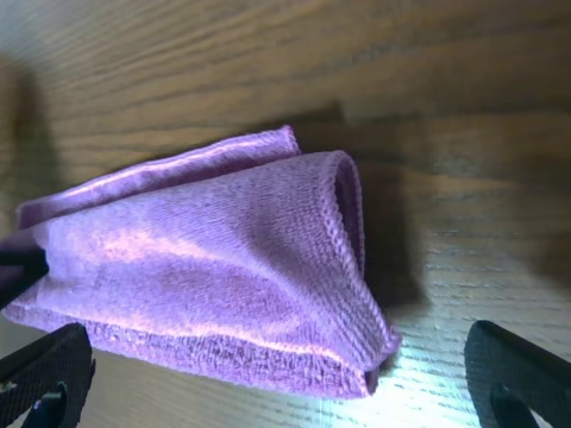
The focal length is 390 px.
The fingertips would draw even with the soft lilac cloth near [202, 244] after a forward move of 0.066 meters.
To grasp the soft lilac cloth near [202, 244], the jaws have to slide left.
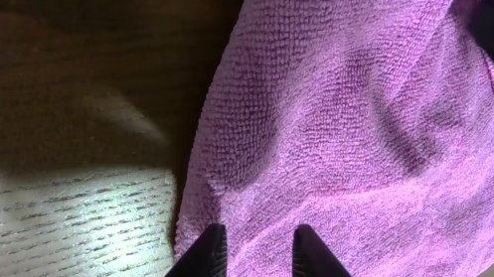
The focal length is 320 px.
The fingertips would draw even with the soft lilac cloth near [370, 141] after a forward move of 0.044 meters.
To grasp the soft lilac cloth near [370, 141], the jaws have to slide right.
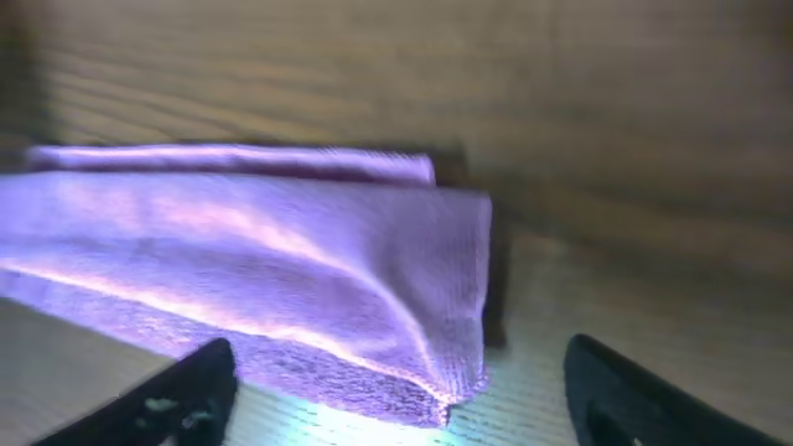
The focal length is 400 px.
The fingertips would draw even with the soft lilac cloth near [180, 245] after a forward move of 0.106 meters.
To grasp the soft lilac cloth near [180, 245], the jaws have to slide left.
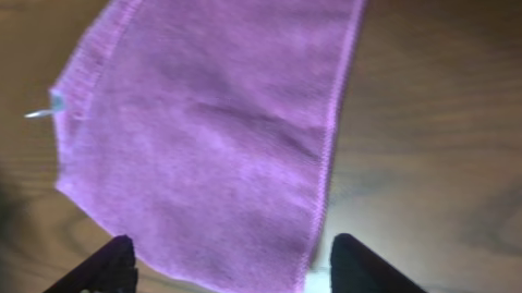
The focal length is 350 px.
The fingertips would draw even with the soft lilac cloth near [201, 85] after a forward move of 0.175 meters.
To grasp the soft lilac cloth near [201, 85], the jaws have to slide left.
